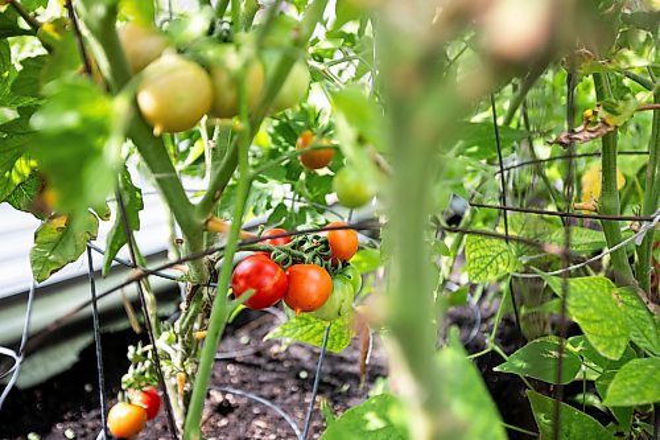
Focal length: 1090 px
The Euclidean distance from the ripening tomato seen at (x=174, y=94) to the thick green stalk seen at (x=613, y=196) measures 0.499 metres.
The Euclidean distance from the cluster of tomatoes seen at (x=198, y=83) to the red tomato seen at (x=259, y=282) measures 0.245 metres.
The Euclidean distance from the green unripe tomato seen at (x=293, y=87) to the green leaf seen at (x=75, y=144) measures 0.184 metres.
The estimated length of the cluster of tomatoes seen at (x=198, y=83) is 0.092 metres.
